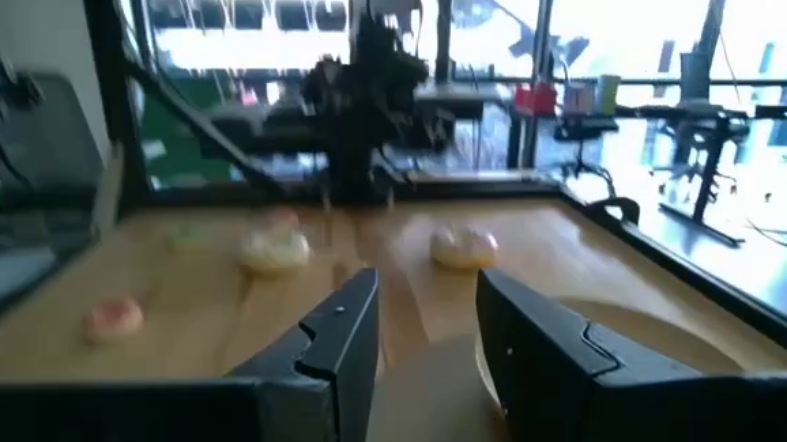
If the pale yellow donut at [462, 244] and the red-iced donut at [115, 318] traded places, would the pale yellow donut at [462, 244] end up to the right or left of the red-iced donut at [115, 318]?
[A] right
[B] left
B
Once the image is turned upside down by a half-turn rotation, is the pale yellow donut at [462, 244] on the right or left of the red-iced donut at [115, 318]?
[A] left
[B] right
A
